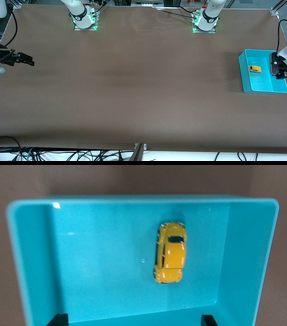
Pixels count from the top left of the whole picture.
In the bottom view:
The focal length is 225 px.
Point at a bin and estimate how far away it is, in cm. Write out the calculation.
Pixel: (32, 266)
Endpoints: (19, 286), (263, 278)
Size in pixels = √((263 − 19)² + (286 − 278)²) = 244 px
Physical size ≈ 30.2 cm
Distance from the camera = focal length × physical size / size in pixels = 225 × 30.2 / 244 = 27.8 cm
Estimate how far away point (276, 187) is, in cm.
36.3
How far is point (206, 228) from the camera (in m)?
0.36
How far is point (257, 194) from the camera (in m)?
0.36
